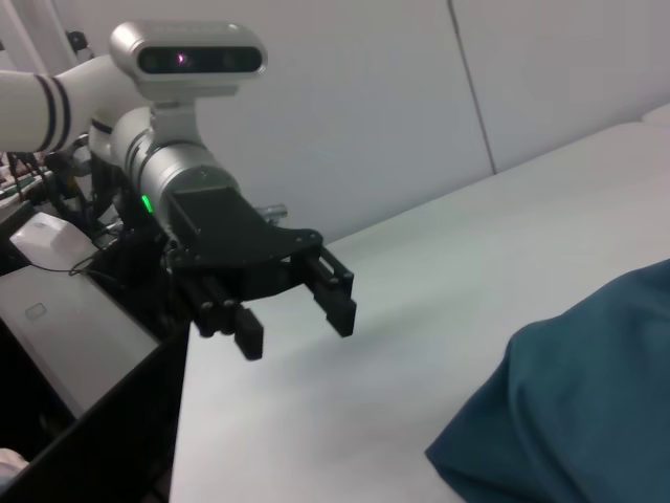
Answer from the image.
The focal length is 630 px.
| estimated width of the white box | 0.16 m. |
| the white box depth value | 1.64 m. |
